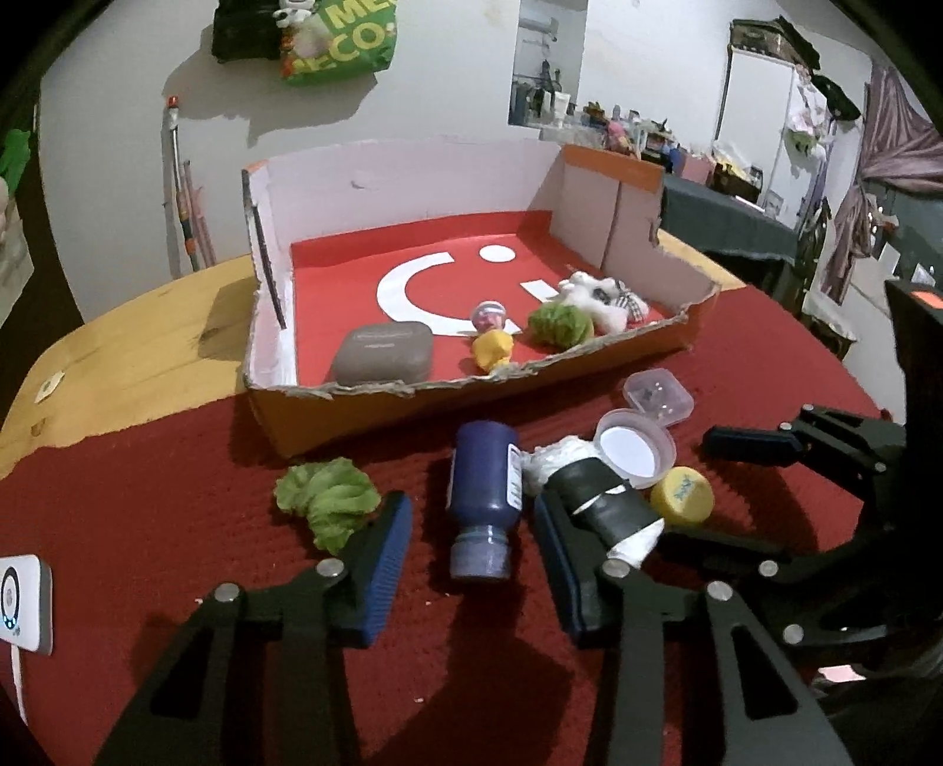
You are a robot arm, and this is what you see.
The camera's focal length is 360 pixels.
Input: To land on the grey case at <383, 361>, should the blue bottle move up or down on screen?
Output: Up.
Input: In terms of width, is the blue bottle larger than 6.1 cm?
Output: No.
